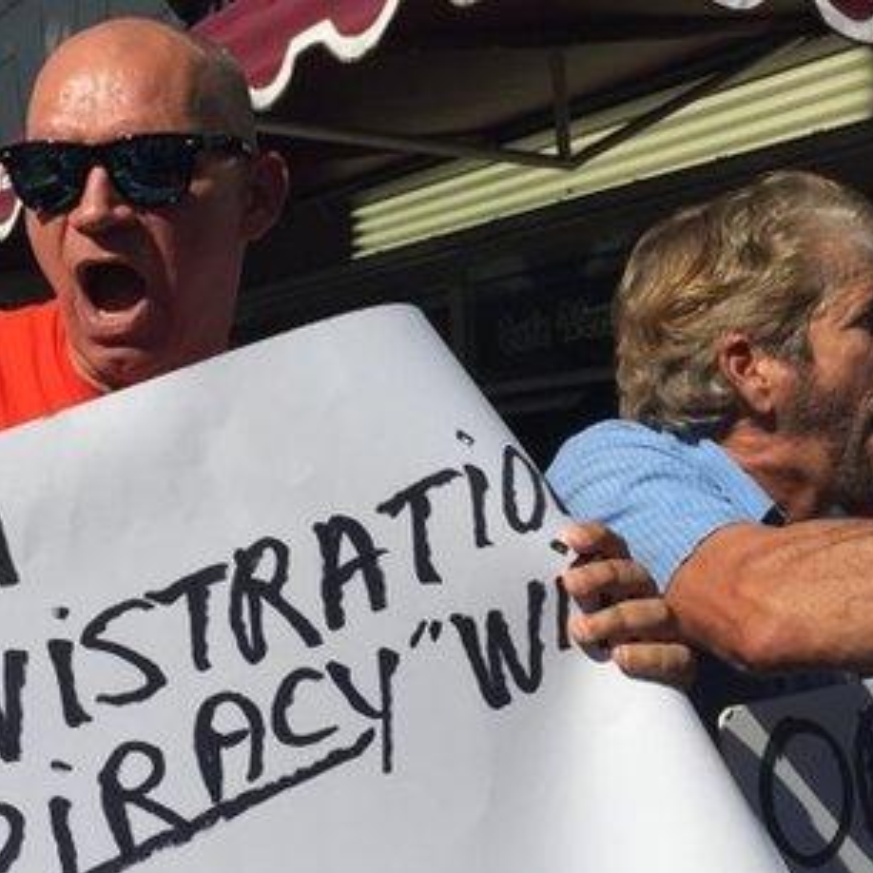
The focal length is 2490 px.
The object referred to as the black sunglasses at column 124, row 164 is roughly 0.16 m long.
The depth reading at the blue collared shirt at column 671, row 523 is 1.63 m.
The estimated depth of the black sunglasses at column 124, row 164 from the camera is 1.60 m.
